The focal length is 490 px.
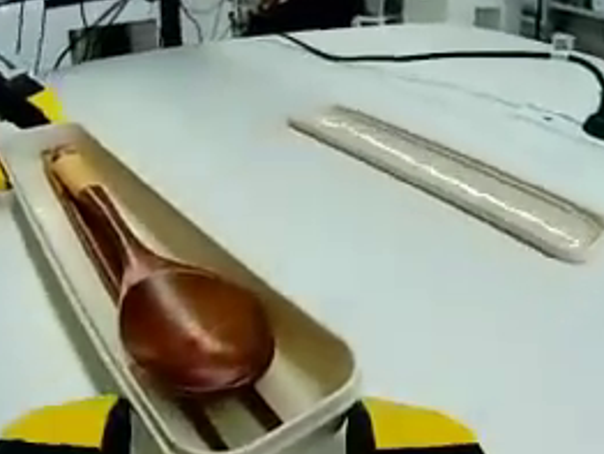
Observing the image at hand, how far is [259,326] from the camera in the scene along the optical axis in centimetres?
12.6

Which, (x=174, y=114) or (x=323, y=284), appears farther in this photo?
(x=174, y=114)

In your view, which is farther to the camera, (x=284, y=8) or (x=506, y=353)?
(x=284, y=8)

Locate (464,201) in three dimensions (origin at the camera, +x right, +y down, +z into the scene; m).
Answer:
(0.089, -0.013, 0.256)

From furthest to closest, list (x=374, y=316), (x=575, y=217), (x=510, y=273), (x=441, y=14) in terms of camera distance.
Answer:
(x=441, y=14), (x=575, y=217), (x=510, y=273), (x=374, y=316)

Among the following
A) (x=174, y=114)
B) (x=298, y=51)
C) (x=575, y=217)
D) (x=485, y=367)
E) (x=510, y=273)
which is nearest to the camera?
(x=485, y=367)

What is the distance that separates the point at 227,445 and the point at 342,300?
0.283 ft

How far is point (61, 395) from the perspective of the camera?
5.31 inches

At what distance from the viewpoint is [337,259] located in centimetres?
21.1

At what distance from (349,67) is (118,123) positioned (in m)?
0.292

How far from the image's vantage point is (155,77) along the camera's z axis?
490 mm

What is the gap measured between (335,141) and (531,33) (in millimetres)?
4268

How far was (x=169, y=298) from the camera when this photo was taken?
12.4 centimetres

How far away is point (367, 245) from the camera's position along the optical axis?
0.729 ft

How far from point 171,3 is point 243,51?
228 millimetres

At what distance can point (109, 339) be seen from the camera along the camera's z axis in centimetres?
14.3

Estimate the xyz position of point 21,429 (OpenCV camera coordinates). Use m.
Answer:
(-0.054, 0.043, 0.080)

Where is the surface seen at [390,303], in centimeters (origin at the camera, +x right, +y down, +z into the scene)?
(3.5, 3.0, 18.6)

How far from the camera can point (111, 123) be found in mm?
356

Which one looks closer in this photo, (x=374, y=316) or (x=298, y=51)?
(x=374, y=316)

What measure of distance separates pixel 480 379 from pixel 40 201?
0.666ft

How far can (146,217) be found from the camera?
0.621ft

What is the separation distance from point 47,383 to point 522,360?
16.2 cm
